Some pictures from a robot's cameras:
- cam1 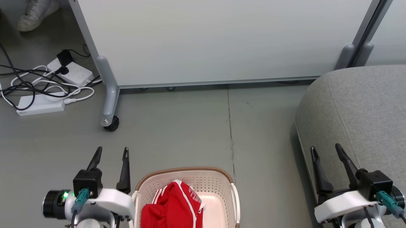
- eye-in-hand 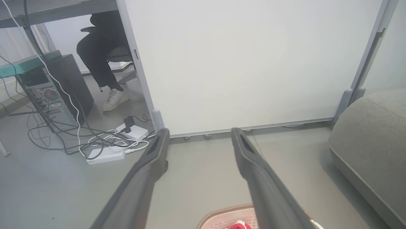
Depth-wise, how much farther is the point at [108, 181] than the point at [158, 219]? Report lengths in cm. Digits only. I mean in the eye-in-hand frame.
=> 15.9
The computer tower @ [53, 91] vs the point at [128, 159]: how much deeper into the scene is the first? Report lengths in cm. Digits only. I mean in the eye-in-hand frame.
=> 15.3
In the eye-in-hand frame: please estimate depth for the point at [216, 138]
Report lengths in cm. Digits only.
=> 89.2
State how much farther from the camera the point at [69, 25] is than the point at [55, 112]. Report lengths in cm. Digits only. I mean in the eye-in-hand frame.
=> 122.1
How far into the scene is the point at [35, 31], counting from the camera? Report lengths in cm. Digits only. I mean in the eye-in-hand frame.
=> 209.7
